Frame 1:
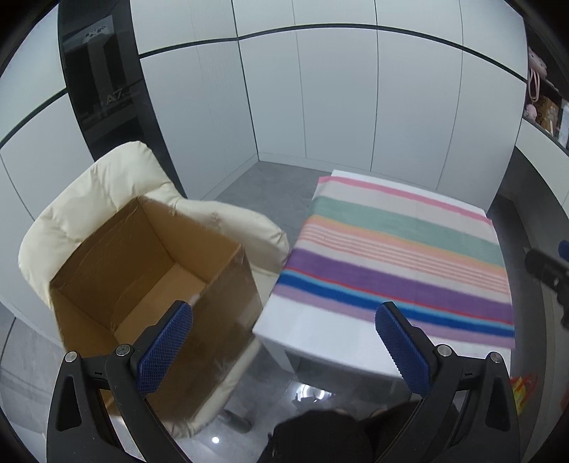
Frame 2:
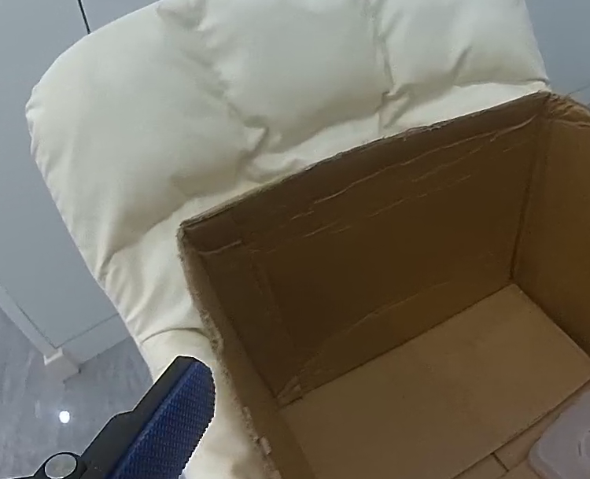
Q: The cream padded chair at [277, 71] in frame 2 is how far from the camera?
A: 16.6 inches.
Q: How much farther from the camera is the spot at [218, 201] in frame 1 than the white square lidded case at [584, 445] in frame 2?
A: 44.0 inches.
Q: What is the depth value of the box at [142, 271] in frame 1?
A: 17.3 inches.
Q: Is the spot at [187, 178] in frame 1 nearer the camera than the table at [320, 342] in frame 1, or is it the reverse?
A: The table at [320, 342] in frame 1.
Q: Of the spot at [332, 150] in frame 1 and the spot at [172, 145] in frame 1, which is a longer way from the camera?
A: The spot at [332, 150] in frame 1.
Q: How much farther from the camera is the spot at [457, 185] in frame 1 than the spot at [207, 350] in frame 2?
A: 26.3 inches.
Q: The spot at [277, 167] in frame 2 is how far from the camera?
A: 17.9 inches.
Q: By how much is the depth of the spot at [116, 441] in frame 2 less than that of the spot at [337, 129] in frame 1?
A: 45.3 inches.
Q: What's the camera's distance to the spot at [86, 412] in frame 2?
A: 37.3 inches.
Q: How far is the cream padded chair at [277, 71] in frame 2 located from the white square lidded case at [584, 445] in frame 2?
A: 16.0 inches.
